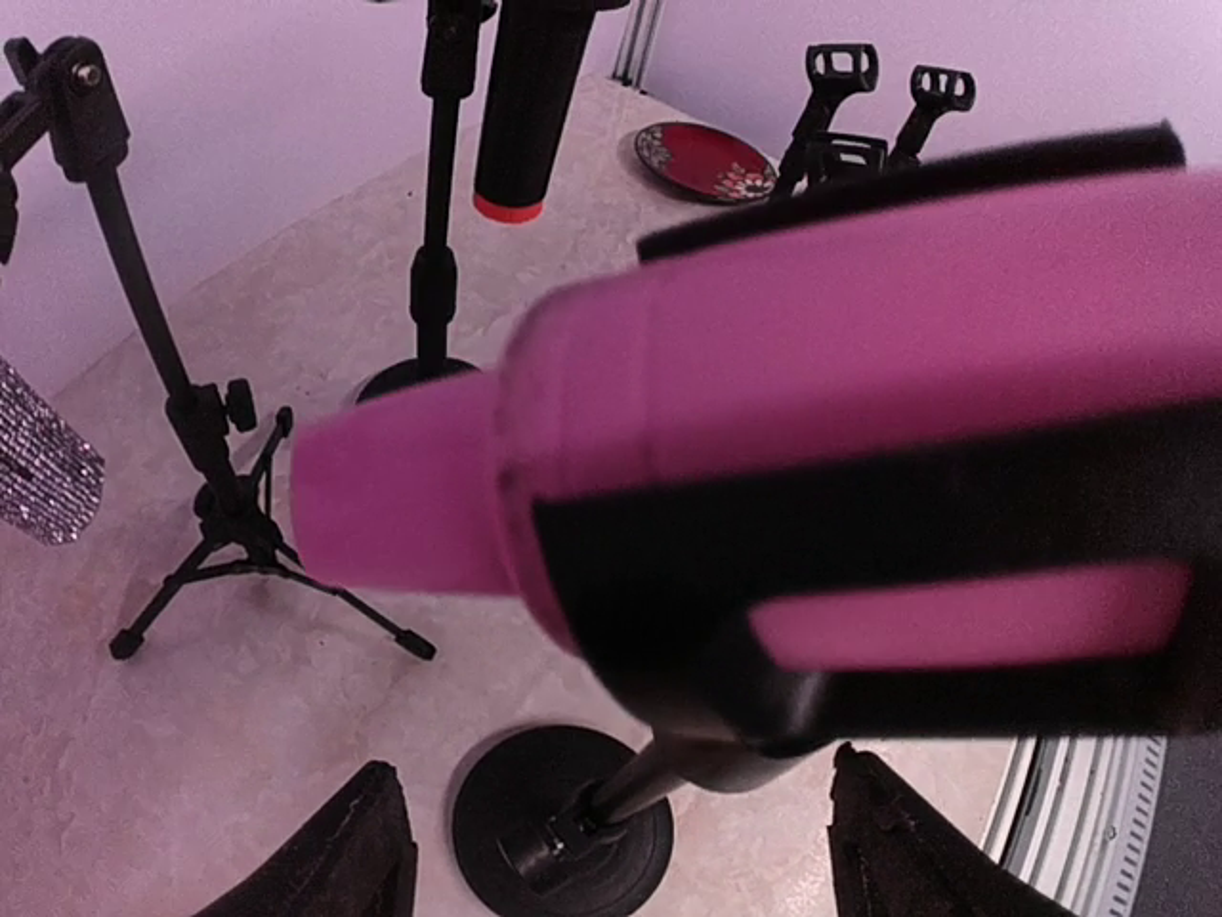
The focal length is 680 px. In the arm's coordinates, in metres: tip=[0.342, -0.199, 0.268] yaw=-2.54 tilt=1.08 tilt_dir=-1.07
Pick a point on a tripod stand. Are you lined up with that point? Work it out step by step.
Tripod stand: pixel (86, 132)
Spot straight below the gripper: (528, 852)
Error right in the picture: about -0.147 m
Error up in the picture: about 0.131 m
Picture right, in the arm's axes = (cos(yaw), sin(yaw)) = (cos(-2.54), sin(-2.54)) = (-0.824, -0.566)
Picture up, in the arm's axes = (-sin(yaw), cos(yaw)) = (0.566, -0.824)
Move = error right * picture right + error up * picture up = -0.147 * (-0.824, -0.566) + 0.131 * (0.566, -0.824) = (0.195, -0.025) m
Target = tip + move = (0.342, -0.199) + (0.195, -0.025) = (0.537, -0.224) m
Length of the move = sqrt(0.195^2 + (-0.025)^2) = 0.197 m
Lined up (within 0.02 m)? 0.197 >= 0.02, so no
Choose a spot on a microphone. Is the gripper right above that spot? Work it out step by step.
Microphone: pixel (541, 37)
Spot straight below the gripper: (528, 852)
Error right in the picture: about -0.028 m
Error up in the picture: about 0.235 m
Picture right, in the arm's axes = (cos(yaw), sin(yaw)) = (cos(-2.54), sin(-2.54)) = (-0.824, -0.566)
Picture up, in the arm's axes = (-sin(yaw), cos(yaw)) = (0.566, -0.824)
Move = error right * picture right + error up * picture up = -0.028 * (-0.824, -0.566) + 0.235 * (0.566, -0.824) = (0.156, -0.178) m
Target = tip + move = (0.342, -0.199) + (0.156, -0.178) = (0.498, -0.377) m
Length of the move = sqrt(0.156^2 + (-0.178)^2) = 0.237 m
Lined up (within 0.02 m)? 0.237 >= 0.02, so no
